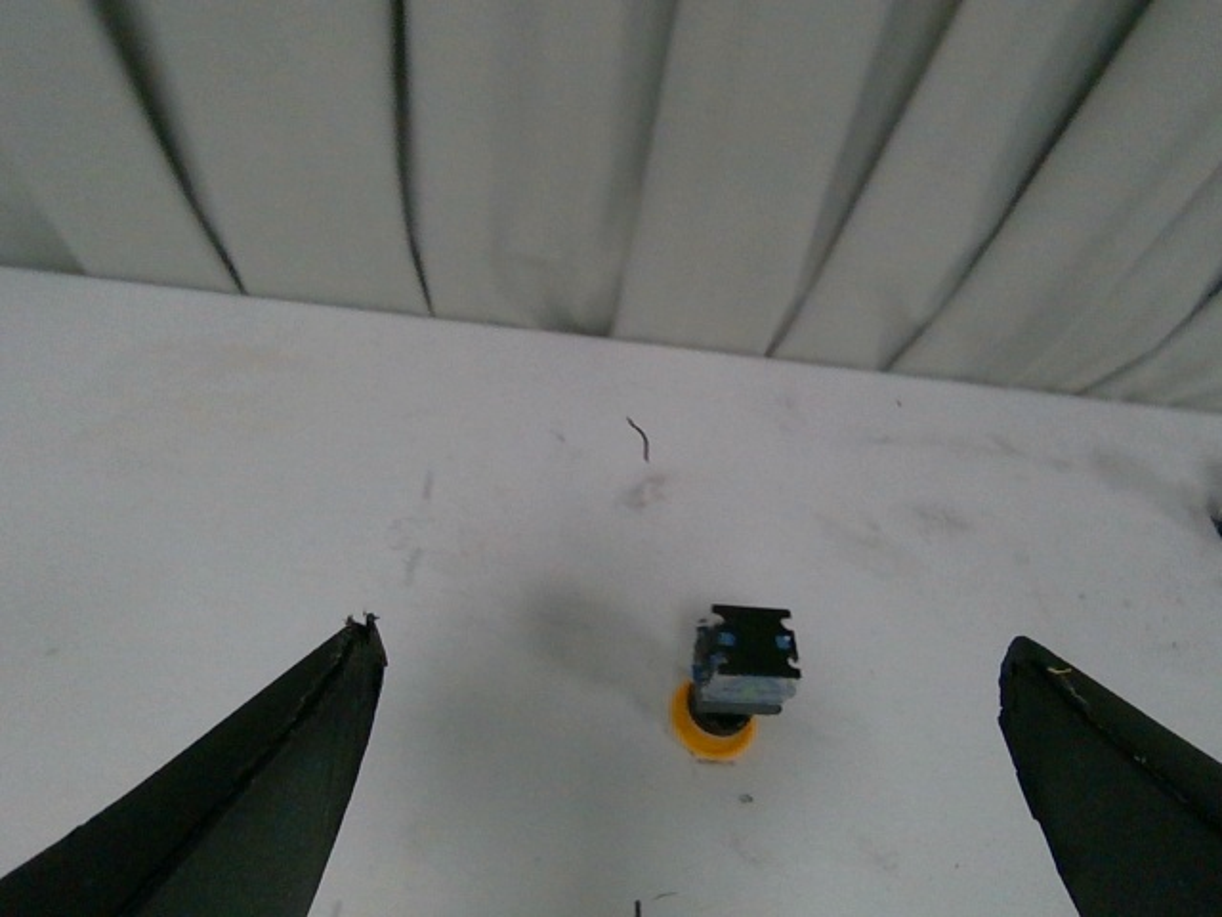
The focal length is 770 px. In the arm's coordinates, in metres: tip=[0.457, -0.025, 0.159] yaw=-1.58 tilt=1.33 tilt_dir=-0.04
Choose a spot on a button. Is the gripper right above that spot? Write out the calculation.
Button: at (739, 677)
Where the gripper would land: below the image
Error right in the image: about 0.060 m
Error up in the image: about 0.090 m
Image right, in the arm's axes = (cos(yaw), sin(yaw)) = (cos(-1.58), sin(-1.58)) = (-0.009, -1.000)
Image up, in the arm's axes = (-sin(yaw), cos(yaw)) = (1.000, -0.009)
Move = error right * image right + error up * image up = 0.060 * (-0.009, -1.000) + 0.090 * (1.000, -0.009) = (0.089, -0.061) m
New position = tip + move = (0.457, -0.025) + (0.089, -0.061) = (0.546, -0.086) m
Length of the move = sqrt(0.089^2 + (-0.061)^2) = 0.108 m
Lined up (within 0.02 m)? 0.108 >= 0.02, so no
